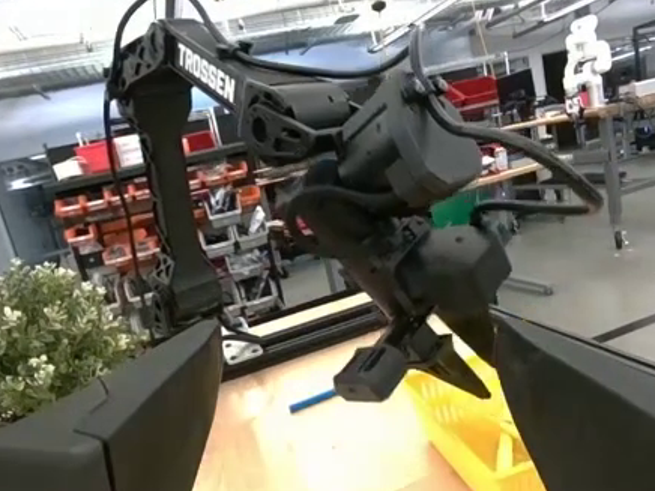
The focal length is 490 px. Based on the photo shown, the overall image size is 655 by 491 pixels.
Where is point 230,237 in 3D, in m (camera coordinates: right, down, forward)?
(-0.464, -0.035, 2.294)

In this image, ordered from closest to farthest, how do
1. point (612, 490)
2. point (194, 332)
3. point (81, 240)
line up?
point (612, 490) → point (194, 332) → point (81, 240)

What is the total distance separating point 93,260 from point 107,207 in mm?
267

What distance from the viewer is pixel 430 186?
0.912ft

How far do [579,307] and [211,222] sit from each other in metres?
2.014

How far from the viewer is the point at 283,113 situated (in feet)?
1.093

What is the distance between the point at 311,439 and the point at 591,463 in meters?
0.425

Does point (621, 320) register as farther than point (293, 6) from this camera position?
No

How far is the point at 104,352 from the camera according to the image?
1.487 feet

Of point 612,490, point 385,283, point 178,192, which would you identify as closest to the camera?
point 612,490

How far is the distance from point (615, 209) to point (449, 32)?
2.945 m

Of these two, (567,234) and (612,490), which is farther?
(567,234)

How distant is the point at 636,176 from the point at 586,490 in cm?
450.5

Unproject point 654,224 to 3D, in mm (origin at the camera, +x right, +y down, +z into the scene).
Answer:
(2523, -162, 3793)

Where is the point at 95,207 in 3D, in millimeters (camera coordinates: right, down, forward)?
(-1094, -177, 2234)

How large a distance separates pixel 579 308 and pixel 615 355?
2.450 meters

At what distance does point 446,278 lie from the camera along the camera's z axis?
1.030 feet

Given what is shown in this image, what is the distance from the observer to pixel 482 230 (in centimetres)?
32.4

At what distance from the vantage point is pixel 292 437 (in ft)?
1.563

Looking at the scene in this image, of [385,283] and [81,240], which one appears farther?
[81,240]

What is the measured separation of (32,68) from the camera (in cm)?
422.7

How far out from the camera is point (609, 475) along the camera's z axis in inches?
2.78

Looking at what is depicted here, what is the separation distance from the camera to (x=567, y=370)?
0.263 feet
